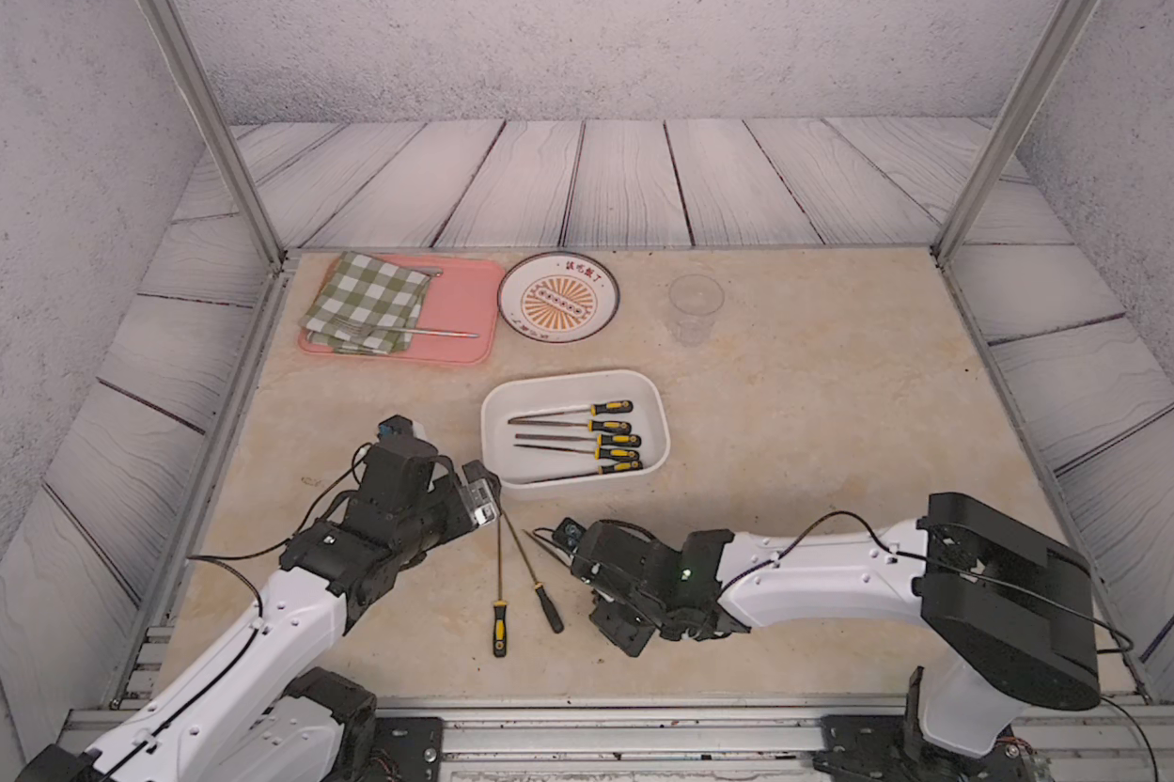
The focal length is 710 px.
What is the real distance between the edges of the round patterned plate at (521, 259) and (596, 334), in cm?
19.1
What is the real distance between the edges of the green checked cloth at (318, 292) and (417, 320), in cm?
17.3
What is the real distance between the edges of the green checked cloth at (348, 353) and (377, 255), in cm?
18.5
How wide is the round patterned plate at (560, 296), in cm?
18.7
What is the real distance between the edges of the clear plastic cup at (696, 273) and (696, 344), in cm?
11.0
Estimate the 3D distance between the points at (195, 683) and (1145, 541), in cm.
101.2
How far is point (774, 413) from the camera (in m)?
1.028
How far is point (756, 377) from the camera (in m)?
1.075
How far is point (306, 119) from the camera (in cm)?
107.7
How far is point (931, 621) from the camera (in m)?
0.444
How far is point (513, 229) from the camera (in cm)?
124.2
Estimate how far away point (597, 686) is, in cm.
79.9
